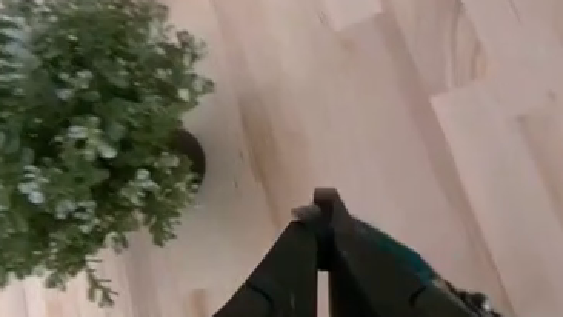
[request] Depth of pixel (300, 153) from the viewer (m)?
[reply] Around 0.38 m.
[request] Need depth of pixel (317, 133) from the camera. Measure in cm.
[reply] Around 38 cm.
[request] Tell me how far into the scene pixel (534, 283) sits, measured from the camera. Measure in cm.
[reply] Around 31 cm.
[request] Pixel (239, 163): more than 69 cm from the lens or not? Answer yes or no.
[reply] No.
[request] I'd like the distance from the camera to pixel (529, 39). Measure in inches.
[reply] Around 13 in.
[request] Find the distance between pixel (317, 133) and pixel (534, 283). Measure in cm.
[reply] Around 18 cm.
